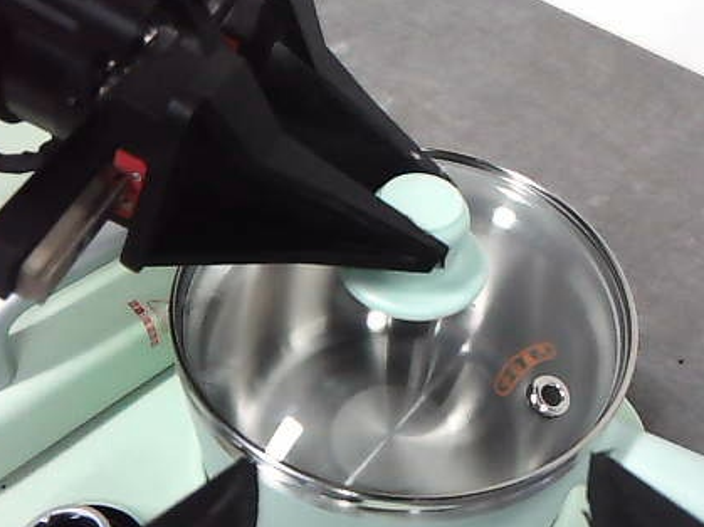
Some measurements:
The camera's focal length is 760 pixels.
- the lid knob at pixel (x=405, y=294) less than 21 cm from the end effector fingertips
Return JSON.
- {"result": true}
